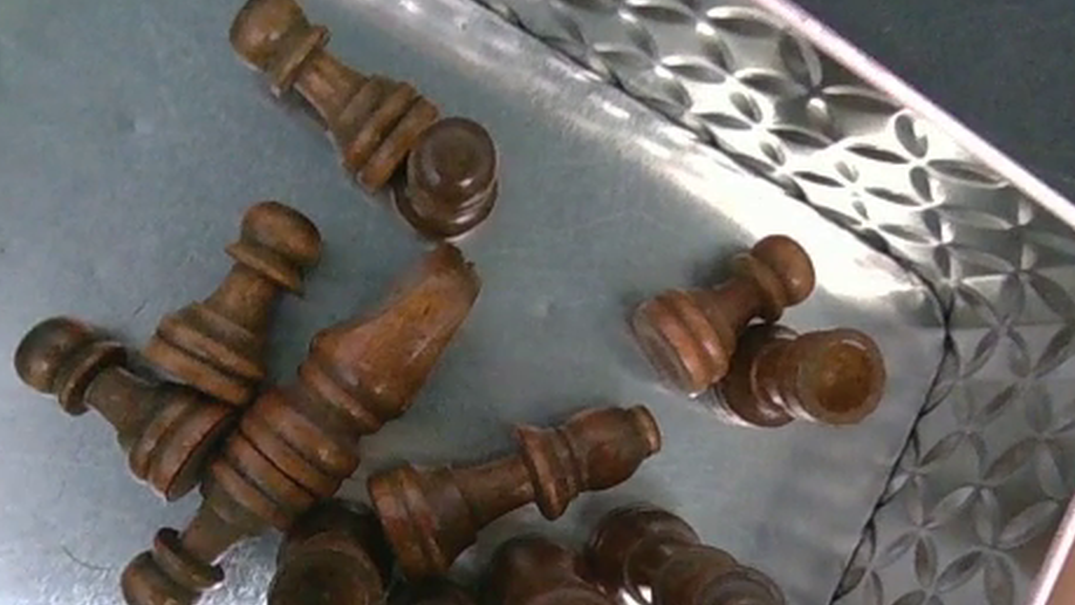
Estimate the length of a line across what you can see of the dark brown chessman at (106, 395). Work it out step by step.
Actual size: about 2.8 cm
Edge pixels: (20, 342), (207, 458)
Size in the image = sqrt((207 - 20)^2 + (458 - 342)^2) = 220 px
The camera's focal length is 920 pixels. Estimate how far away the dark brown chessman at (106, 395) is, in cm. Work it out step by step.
Distance from the camera = focal length * actual size / size in the image = 920 * 2.8 / 220 = 11.7 cm
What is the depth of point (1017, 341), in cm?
14.0
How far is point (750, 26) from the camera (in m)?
0.11
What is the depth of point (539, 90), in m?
0.14
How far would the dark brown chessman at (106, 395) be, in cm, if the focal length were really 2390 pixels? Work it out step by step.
Distance from the camera = focal length * actual size / size in the image = 2390 * 2.8 / 220 = 30.4 cm
